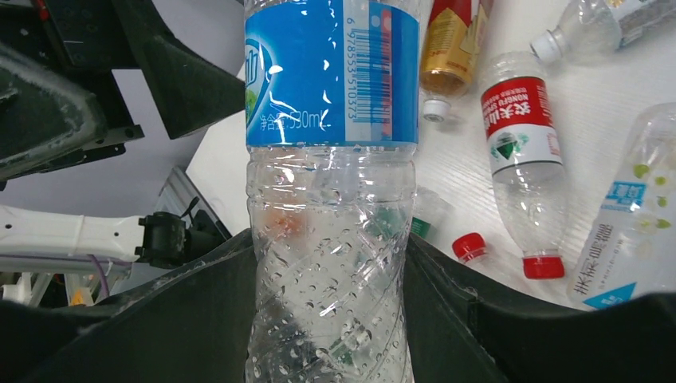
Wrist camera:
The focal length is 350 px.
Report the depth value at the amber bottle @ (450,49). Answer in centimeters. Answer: It's about 38.7 centimeters away.
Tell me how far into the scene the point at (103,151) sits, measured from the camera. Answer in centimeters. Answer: Its depth is about 20.4 centimeters.
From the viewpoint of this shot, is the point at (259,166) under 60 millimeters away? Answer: no
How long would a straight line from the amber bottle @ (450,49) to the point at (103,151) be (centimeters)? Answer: Around 35.3 centimeters, point to point.
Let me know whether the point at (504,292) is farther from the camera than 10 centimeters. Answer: no
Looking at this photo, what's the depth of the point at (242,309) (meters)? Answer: About 0.112 meters.
